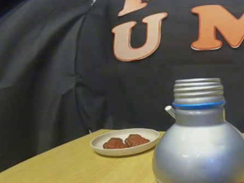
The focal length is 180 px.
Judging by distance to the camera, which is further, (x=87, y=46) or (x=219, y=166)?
(x=87, y=46)

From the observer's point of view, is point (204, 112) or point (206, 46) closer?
point (204, 112)

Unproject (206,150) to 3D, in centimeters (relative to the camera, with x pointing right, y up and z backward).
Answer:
(4.2, -3.4, -7.9)

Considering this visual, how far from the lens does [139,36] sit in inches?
37.23

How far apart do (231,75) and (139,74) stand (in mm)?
462

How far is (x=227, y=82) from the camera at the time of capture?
25.78 inches

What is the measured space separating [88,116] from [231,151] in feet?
3.697

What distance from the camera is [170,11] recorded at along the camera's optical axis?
82.4 cm

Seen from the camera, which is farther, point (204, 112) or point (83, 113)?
point (83, 113)

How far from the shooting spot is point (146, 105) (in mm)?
941

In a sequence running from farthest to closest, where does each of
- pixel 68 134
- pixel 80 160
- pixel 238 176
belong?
pixel 68 134, pixel 80 160, pixel 238 176

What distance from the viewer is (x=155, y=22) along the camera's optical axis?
2.878 feet

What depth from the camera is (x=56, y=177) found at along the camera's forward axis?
41.2 centimetres

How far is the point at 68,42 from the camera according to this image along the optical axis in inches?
47.43

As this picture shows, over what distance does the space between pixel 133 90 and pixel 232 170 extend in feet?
3.017

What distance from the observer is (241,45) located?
0.606 m

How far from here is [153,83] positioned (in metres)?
0.898

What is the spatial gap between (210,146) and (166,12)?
0.916 meters

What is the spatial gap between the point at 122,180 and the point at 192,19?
787 mm

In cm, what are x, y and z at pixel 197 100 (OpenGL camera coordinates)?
(3.9, -0.5, -8.9)

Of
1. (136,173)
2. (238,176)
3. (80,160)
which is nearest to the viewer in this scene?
(238,176)

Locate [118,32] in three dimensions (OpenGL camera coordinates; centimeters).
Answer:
(-5.3, 39.9, -104.4)

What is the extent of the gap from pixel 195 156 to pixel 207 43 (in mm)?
758
